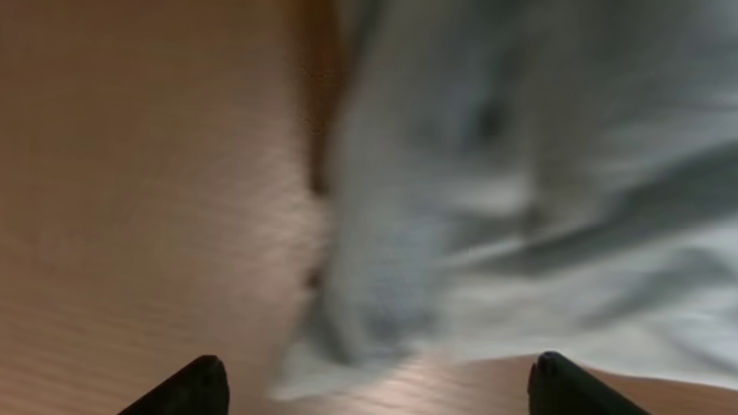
Query: Q: distance between point 415,326 and point 217,404? Give it in cm. Return JSON.
Result: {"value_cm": 7.9}
Query: Q: distance between point 192,12 and point 230,370? Give it in cm. Return JSON.
Result: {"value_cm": 11.9}
Query: Q: distance between point 204,404 and point 12,104? Give it in cm. Return JSON.
Result: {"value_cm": 11.1}
